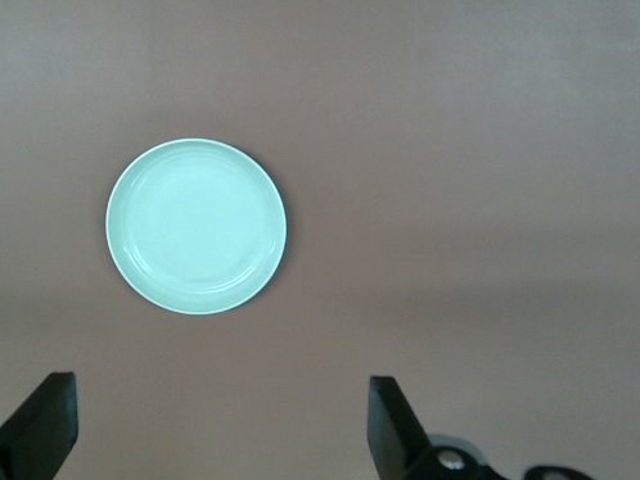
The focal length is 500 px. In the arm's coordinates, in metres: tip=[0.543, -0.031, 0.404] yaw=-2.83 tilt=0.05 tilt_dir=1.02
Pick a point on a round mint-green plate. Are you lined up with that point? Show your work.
Round mint-green plate: pixel (195, 216)
Going straight down, the gripper lands at: (259, 208)
Error right in the picture ~ -0.072 m
Error up in the picture ~ -0.011 m
Picture right, in the arm's axes = (cos(yaw), sin(yaw)) = (cos(-2.83), sin(-2.83)) = (-0.952, -0.307)
Picture up, in the arm's axes = (-sin(yaw), cos(yaw)) = (0.307, -0.952)
Move = error right * picture right + error up * picture up = -0.072 * (-0.952, -0.307) + (-0.011) * (0.307, -0.952) = (0.065, 0.033) m
Goal = tip + move = (0.543, -0.031) + (0.065, 0.033) = (0.608, 0.002) m
Distance to move = sqrt(0.065**2 + 0.033**2) = 0.073 m
Lined up (within 0.02 m)? 0.073 >= 0.02, so no
